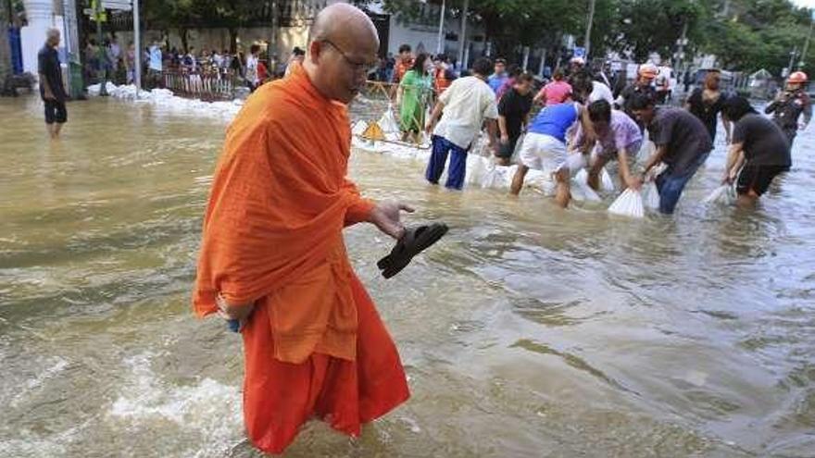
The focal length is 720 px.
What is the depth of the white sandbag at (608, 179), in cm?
925.0
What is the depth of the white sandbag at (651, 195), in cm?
814.8
